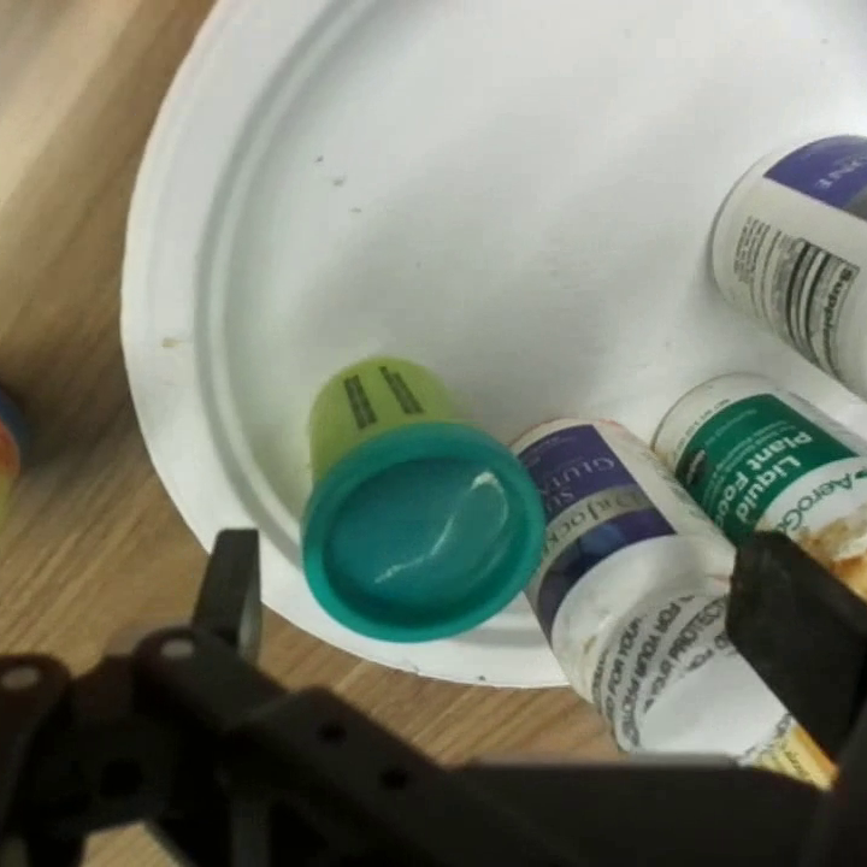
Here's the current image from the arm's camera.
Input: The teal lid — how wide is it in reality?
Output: Around 4.7 cm across.
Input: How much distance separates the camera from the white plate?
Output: That's 19.7 cm.
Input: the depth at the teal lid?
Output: Somewhere near 17.3 cm.
